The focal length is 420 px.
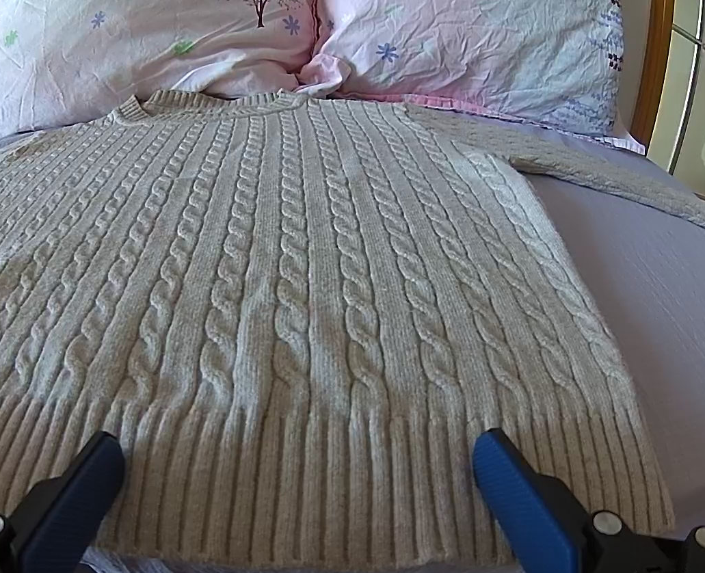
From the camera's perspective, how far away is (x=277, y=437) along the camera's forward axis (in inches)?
4.48

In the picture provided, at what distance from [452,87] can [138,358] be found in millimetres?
491

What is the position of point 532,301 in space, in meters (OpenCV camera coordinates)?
(0.080, 0.005, 0.175)

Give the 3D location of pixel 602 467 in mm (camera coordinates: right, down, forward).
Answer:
(83, 55, 109)

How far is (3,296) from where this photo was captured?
15.2 centimetres

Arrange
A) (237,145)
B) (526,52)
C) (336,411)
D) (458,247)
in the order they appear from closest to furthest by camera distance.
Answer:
(336,411) < (458,247) < (237,145) < (526,52)

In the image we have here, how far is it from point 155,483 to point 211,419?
2.6cm

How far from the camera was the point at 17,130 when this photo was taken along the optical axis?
0.397 m

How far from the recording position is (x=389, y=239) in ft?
0.680

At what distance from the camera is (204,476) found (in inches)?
3.98

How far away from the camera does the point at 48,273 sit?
0.166 meters

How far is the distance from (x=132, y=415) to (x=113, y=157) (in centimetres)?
27.2

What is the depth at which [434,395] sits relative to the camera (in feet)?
0.431

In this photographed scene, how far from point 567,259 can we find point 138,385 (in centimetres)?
20.3

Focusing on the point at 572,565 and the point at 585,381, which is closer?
the point at 572,565

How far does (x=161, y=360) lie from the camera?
133mm

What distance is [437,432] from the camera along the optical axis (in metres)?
0.120

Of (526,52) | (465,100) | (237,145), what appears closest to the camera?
(237,145)

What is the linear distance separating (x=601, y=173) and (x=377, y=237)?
0.280 metres

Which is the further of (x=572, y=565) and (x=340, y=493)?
(x=340, y=493)

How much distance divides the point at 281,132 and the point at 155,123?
146 mm

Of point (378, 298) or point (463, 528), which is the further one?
point (378, 298)

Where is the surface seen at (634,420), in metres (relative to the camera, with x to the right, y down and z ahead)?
(0.103, 0.044, 0.121)
